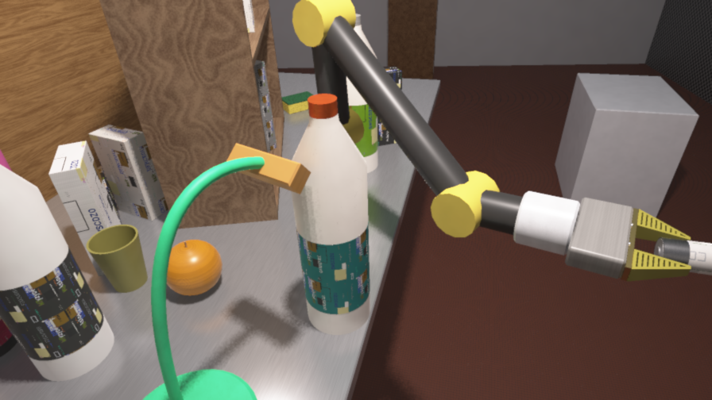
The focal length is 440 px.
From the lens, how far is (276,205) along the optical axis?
0.823 metres

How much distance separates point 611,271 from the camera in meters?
0.463

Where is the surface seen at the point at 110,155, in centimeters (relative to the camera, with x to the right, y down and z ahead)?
(-43.0, -7.9, 76.3)

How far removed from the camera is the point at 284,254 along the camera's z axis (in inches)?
28.42

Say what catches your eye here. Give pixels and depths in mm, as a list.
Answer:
- cup (121, 260): 622 mm
- sponge (296, 102): 1218 mm
- box (129, 171): 761 mm
- battery (686, 253): 451 mm

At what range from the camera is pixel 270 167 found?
1.418ft

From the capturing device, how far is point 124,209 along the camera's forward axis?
0.839m

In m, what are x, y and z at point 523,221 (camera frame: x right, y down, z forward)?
(0.196, 0.025, 0.512)

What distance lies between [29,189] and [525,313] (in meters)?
1.454

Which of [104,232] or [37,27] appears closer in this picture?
[104,232]

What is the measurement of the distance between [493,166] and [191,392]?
83.30 inches

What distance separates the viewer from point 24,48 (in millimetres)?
986

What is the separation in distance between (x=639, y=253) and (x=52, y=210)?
3.214ft

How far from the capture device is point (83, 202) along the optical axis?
0.625 metres

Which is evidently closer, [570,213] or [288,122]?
[570,213]

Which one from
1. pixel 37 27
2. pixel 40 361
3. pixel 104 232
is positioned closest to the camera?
pixel 40 361

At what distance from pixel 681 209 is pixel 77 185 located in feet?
7.551

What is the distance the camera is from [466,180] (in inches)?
22.15
